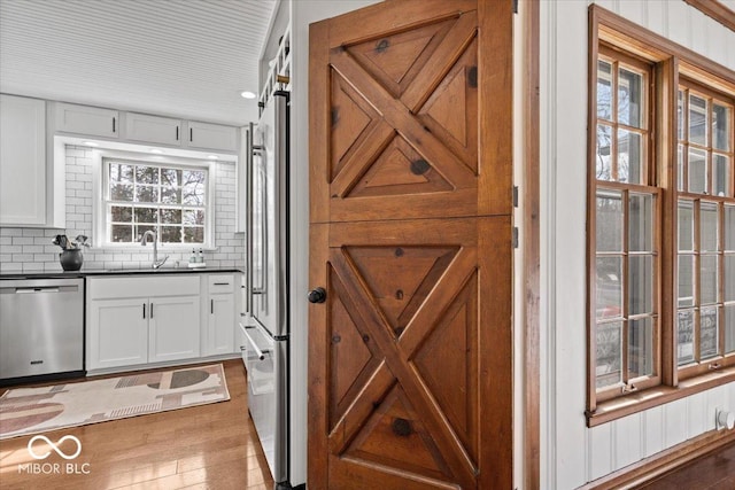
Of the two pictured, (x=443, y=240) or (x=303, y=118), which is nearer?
(x=443, y=240)

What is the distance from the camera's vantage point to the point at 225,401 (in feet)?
9.73

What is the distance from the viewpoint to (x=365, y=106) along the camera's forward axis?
1.56 m

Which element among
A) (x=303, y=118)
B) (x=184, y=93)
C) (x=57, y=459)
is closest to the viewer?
(x=303, y=118)

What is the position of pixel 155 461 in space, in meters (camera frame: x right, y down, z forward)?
(-1.21, 1.24, 2.11)

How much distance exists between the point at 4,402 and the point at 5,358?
562 millimetres

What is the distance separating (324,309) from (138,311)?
118 inches

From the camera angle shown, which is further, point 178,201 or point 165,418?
point 178,201

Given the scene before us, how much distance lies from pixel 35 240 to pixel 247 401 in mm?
2987

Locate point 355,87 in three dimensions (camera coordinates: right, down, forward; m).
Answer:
(-0.05, -0.67, 1.57)

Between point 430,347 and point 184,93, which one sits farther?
point 184,93

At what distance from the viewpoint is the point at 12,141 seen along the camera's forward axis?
3527mm

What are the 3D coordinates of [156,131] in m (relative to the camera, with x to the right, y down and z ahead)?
(-2.32, -1.25, 4.05)

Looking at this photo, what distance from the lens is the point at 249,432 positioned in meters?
2.46

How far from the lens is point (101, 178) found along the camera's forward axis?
4168 millimetres

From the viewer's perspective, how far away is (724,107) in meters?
2.38

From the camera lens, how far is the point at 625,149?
1.84m

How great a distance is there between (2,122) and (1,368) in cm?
230

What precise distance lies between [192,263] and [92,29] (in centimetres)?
244

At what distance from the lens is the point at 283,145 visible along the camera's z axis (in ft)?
5.94

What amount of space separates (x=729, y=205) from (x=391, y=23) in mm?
2509

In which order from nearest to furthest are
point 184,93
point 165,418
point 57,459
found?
point 57,459 → point 165,418 → point 184,93

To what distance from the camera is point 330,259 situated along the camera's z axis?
163cm
